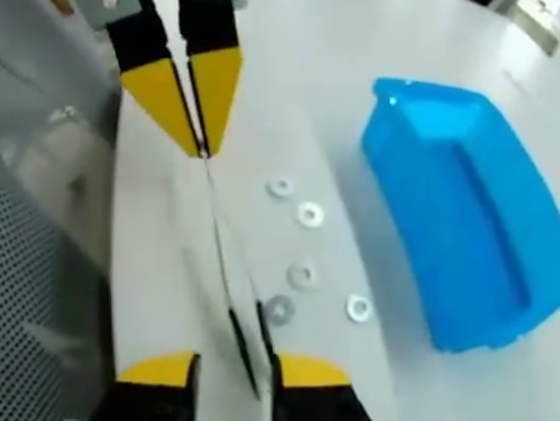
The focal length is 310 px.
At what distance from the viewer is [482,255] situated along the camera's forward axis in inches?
7.43

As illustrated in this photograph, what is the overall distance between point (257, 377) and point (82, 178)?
6.54 inches

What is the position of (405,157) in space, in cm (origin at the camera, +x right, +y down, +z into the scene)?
(7.4, -3.0, 17.2)

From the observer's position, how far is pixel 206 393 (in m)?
0.125

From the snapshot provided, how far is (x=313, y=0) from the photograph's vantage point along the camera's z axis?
378mm

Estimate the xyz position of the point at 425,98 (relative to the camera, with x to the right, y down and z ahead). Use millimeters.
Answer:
(107, -78, 199)

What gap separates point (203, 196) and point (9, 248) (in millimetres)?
127

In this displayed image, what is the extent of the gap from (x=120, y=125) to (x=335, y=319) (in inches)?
7.49

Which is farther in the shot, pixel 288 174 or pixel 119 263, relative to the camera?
pixel 288 174

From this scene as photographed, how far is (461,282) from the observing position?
0.133 metres

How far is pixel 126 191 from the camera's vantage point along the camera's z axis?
17.2 cm

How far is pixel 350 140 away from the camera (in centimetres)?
22.6

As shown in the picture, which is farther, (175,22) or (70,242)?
(175,22)

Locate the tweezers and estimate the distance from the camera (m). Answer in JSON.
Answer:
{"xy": [224, 267], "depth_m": 0.160}

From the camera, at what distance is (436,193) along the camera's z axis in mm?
148

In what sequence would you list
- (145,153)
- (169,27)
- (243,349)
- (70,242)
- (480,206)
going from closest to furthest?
(243,349) → (70,242) → (145,153) → (480,206) → (169,27)

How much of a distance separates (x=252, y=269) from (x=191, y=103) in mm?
137

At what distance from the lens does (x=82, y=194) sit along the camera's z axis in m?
0.178
